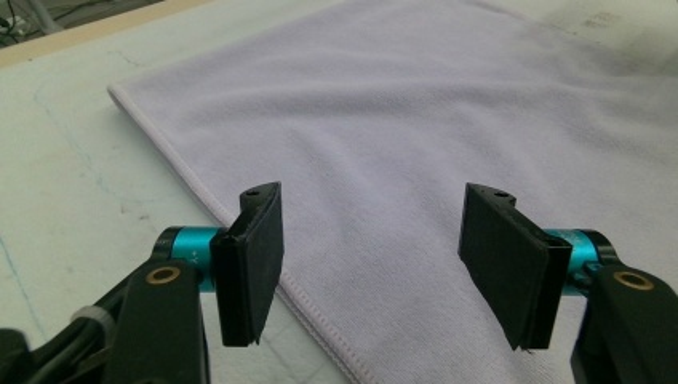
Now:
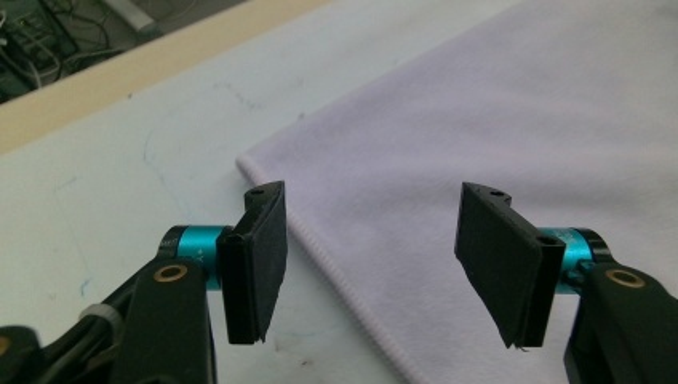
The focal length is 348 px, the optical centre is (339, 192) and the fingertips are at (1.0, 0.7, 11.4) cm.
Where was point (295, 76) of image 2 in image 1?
[175, 43]
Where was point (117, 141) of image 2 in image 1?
[12, 88]
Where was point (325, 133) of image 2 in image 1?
[185, 74]
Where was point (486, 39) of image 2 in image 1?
[332, 18]
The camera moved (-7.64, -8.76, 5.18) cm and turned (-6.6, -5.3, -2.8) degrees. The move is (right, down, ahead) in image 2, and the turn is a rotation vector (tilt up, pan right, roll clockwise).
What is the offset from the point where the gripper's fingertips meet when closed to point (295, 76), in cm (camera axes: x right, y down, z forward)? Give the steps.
Match in image 1: (175, 43)
Lens distortion: small
With the camera's turn undone = (175, 43) rotated by (6.6, 5.3, 2.8) degrees = (213, -8)
Shift in y = -8 - 76 = -84 px
Pixels from centre = -8 - 192 = -200 px
Depth = (focal length · move down - pixels from centre · move ahead) / shift = (348 · (-8.76) - (-200) · 5.18) / (-84) = (-3048.48 - (-1036)) / (-84) = -2012.48 / (-84) = 24.0 cm
Right of the camera = (x - centre x) · depth / focal length = (295 - 339) · 24.0 / 348 = -3.0 cm
Down from the camera = (y - centre y) · depth / focal length = (76 - 192) · 24.0 / 348 = -8.0 cm
From the fingertips = (right, down, depth) - fingertips = (-3.0, -8.0, 24.0) - (1.0, 0.7, 11.4) = (-4.0, -8.7, 12.6) cm
Is that point where the fingertips would close? no
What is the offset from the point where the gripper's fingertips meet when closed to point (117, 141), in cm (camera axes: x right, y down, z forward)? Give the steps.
Match in image 1: (12, 88)
Lens distortion: small
With the camera's turn undone = (12, 88) rotated by (6.6, 5.3, 2.8) degrees = (62, 38)
Shift in y = 38 - 141 = -103 px
Pixels from centre = 38 - 192 = -154 px
Depth = (focal length · move down - pixels from centre · move ahead) / shift = (348 · (-8.76) - (-154) · 5.18) / (-103) = (-3048.48 - (-797.72)) / (-103) = -2250.76 / (-103) = 21.9 cm
Right of the camera = (x - centre x) · depth / focal length = (117 - 339) · 21.9 / 348 = -14.0 cm
Down from the camera = (y - centre y) · depth / focal length = (141 - 192) · 21.9 / 348 = -3.2 cm
From the fingertips = (right, down, depth) - fingertips = (-14.0, -3.2, 21.9) - (1.0, 0.7, 11.4) = (-15.0, -3.9, 10.5) cm
Is that point where the fingertips would close? no
